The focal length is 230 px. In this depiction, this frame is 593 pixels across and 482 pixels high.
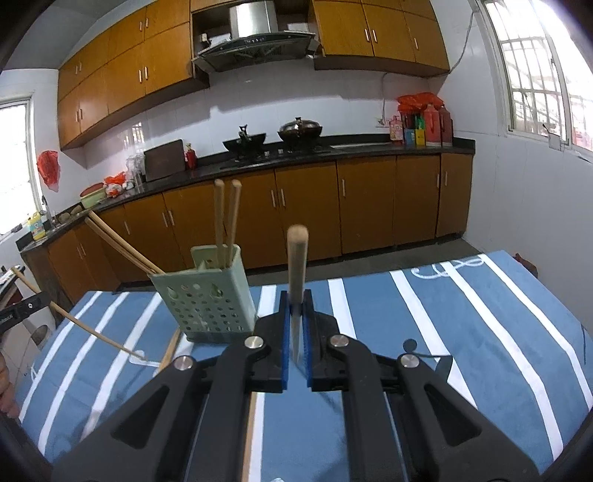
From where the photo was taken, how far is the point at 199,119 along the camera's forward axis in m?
1.600

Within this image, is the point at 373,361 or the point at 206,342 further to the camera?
the point at 206,342

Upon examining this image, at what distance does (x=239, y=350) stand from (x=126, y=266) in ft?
6.595

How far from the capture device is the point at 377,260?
1.568m

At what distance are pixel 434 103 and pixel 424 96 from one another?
5.53 inches

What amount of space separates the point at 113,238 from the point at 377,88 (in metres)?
2.116

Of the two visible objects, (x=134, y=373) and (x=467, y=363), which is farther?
(x=134, y=373)

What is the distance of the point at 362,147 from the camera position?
4.897 feet

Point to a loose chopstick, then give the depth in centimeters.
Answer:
(172, 347), 31.6 centimeters

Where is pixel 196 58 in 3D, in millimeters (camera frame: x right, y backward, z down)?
(-665, -1058, -1239)

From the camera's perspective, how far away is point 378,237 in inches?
61.27

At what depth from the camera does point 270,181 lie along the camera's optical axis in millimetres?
1337

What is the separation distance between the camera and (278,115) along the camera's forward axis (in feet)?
5.400

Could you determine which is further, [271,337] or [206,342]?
[206,342]

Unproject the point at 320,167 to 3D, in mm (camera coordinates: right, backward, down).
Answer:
(153, -1318, -451)

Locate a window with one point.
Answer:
(537, 71)

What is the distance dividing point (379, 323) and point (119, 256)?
1942mm

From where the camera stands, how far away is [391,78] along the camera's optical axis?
4.980ft

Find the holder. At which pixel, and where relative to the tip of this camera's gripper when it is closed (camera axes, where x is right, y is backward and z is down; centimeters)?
(206,300), offset (-12.2, -15.7, 4.3)

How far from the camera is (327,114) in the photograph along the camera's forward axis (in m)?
1.661
